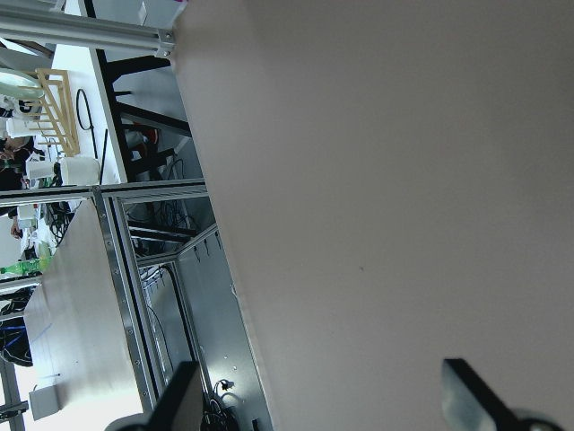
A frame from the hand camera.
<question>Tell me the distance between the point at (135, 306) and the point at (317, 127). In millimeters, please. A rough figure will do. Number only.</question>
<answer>759</answer>
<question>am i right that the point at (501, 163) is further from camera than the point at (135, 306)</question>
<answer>nope</answer>
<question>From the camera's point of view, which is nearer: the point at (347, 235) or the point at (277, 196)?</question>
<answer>point at (347, 235)</answer>
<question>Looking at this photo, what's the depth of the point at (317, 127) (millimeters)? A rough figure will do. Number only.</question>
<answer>454</answer>
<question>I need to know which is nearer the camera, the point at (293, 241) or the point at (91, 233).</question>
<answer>point at (293, 241)</answer>
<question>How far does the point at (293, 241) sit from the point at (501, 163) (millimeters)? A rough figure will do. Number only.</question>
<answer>250</answer>
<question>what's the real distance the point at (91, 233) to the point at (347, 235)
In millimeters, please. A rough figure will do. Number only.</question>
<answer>940</answer>
